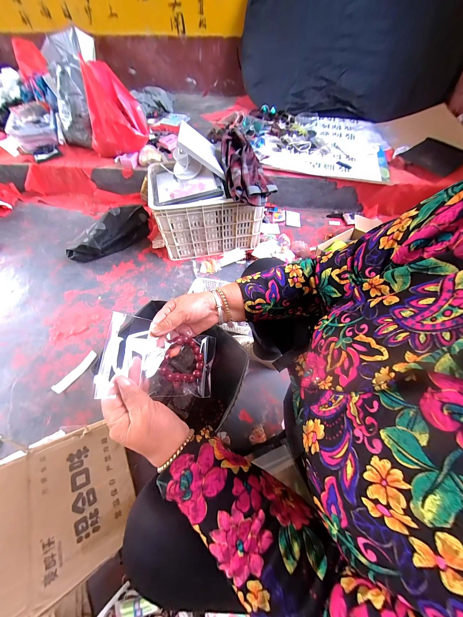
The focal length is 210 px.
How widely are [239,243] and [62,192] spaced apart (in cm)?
132.2

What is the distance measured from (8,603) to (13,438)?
0.467 meters

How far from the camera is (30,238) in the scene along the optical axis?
3.989 ft

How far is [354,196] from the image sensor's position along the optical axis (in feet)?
3.939

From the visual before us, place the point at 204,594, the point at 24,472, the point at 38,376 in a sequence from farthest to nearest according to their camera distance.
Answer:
1. the point at 38,376
2. the point at 24,472
3. the point at 204,594

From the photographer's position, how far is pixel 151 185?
0.890 metres

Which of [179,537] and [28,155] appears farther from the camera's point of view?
[28,155]

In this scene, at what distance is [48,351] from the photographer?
845 mm

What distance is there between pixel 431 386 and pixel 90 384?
3.201 feet

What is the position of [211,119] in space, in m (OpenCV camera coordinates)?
(-0.149, -1.415, 1.544)

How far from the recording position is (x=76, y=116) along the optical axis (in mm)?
1231

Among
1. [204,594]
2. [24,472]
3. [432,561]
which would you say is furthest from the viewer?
[24,472]

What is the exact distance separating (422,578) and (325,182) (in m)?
1.375

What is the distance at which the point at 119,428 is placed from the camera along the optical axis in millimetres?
227

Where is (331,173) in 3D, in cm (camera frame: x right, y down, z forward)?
(57.4, -77.5, 117.8)

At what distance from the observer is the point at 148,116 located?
5.315ft

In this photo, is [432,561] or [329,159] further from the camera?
[329,159]

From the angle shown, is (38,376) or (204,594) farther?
(38,376)

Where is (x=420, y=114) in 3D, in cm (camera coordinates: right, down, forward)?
(128.5, -131.7, 139.8)

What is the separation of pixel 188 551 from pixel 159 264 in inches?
40.88

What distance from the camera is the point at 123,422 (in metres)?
0.232

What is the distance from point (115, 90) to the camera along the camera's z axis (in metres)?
1.070

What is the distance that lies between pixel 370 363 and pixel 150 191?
1.004m
